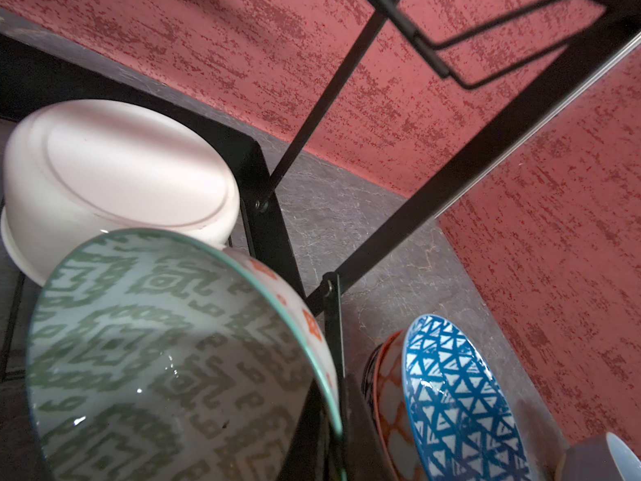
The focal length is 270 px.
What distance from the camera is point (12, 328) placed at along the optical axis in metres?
0.14

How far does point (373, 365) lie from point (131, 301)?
13.5 centimetres

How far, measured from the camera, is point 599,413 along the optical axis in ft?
1.42

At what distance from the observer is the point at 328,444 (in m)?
0.07

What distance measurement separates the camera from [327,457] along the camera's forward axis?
0.07m

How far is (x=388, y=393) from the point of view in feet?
0.49

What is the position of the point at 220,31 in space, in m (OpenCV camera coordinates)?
(-0.118, -0.232, 0.327)

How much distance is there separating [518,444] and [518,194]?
0.53m

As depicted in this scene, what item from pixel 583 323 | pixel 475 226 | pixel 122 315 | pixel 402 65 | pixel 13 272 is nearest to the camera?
pixel 122 315

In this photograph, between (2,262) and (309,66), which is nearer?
(2,262)

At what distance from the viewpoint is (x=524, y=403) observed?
398 mm

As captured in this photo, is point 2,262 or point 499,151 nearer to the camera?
point 499,151

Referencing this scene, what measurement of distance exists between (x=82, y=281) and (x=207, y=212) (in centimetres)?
6.4

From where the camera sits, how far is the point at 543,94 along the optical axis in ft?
0.28

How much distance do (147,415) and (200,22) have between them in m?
0.36

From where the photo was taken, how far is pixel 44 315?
0.10m

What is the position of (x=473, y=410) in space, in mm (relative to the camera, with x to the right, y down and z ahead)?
(114, 118, 203)

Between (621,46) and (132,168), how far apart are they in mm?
190

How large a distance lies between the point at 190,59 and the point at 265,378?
368 mm

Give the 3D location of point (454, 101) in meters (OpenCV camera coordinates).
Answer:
(0.243, -0.234, 0.485)

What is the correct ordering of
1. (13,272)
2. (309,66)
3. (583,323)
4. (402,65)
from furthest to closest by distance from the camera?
(583,323) > (402,65) > (309,66) > (13,272)

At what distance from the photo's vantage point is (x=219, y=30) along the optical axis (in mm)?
327

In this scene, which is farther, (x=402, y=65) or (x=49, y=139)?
(x=402, y=65)
